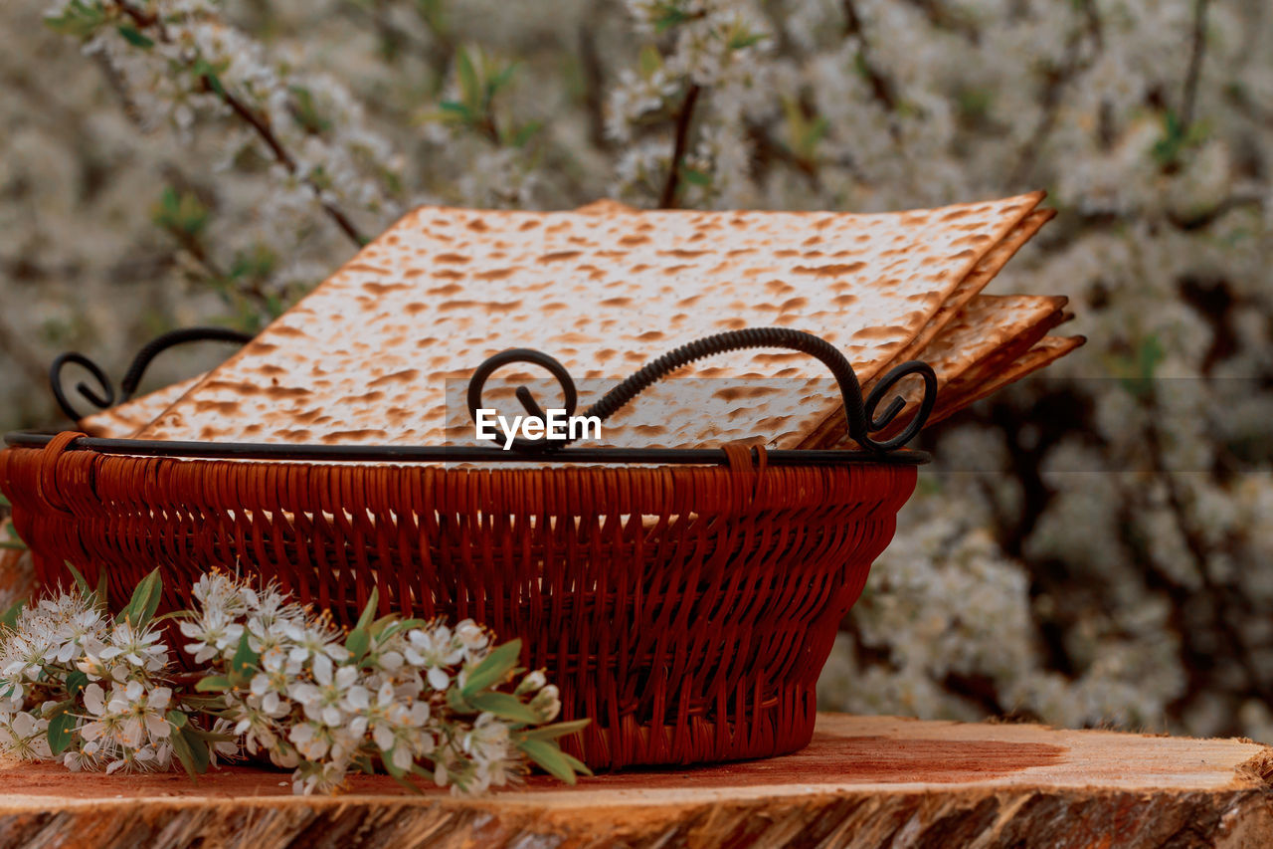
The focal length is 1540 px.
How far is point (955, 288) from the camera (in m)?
0.442
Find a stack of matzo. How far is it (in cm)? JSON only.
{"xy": [624, 322], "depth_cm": 47.1}
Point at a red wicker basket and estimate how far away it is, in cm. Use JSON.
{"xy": [522, 544], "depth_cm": 37.8}
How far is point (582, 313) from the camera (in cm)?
48.0
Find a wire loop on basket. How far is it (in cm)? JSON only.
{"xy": [712, 347], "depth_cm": 39.2}
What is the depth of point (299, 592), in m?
0.387
